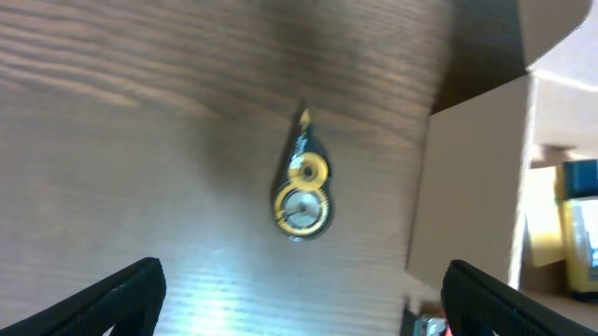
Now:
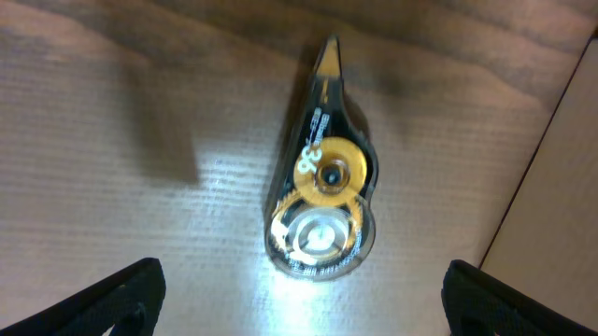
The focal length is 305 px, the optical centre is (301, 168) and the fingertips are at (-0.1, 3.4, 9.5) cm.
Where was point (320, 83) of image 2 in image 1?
[301, 125]
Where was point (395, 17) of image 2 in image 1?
[335, 103]
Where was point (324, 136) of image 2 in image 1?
[304, 151]
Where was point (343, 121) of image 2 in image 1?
[314, 145]
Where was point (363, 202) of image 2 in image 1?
[326, 188]
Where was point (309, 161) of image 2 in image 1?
[296, 162]
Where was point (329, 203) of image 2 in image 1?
[307, 187]
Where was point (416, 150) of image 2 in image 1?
[354, 167]
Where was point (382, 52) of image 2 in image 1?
[330, 117]
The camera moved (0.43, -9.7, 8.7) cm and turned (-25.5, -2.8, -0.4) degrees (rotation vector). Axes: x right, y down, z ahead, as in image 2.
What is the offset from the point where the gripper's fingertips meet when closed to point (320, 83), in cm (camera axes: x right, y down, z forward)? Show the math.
Match in image 1: (301, 125)
Lens distortion: small
With the camera's turn undone = (301, 125) rotated by (25.5, 2.8, 0.4) degrees = (318, -34)
Disparity in y = -34 - 83 = -117 px
Pixels from centre = -34 - 168 = -202 px
Depth = (focal length · move down - pixels from centre · move ahead) / disparity = (305 · (-9.7) - (-202) · 8.7) / (-117) = (-2958.5 - (-1757.4)) / (-117) = -1201.1 / (-117) = 10.3 cm
Right of the camera = (x - centre x) · depth / focal length = (320 - 301) · 10.3 / 305 = 0.6 cm
Down from the camera = (y - centre y) · depth / focal length = (83 - 168) · 10.3 / 305 = -2.9 cm
Offset = (right, down, depth) - fingertips = (0.6, -2.9, 10.3) - (-0.1, 3.4, 9.5) = (0.7, -6.3, 0.8) cm
Is that point where the fingertips would close? no
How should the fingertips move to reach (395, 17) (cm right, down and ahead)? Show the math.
Match in image 1: (335, 103)
Lens distortion: small
With the camera's turn undone = (335, 103) rotated by (25.5, 2.8, 0.4) degrees = (361, -67)
Disparity in y = -67 - 17 = -84 px
Pixels from centre = -67 - 168 = -235 px
Depth = (focal length · move down - pixels from centre · move ahead) / disparity = (305 · (-9.7) - (-235) · 8.7) / (-84) = (-2958.5 - (-2044.5)) / (-84) = -914 / (-84) = 10.9 cm
Right of the camera = (x - centre x) · depth / focal length = (395 - 301) · 10.9 / 305 = 3.4 cm
Down from the camera = (y - centre y) · depth / focal length = (17 - 168) · 10.9 / 305 = -5.4 cm
Offset = (right, down, depth) - fingertips = (3.4, -5.4, 10.9) - (-0.1, 3.4, 9.5) = (3.5, -8.8, 1.4) cm
Is that point where the fingertips would close? no
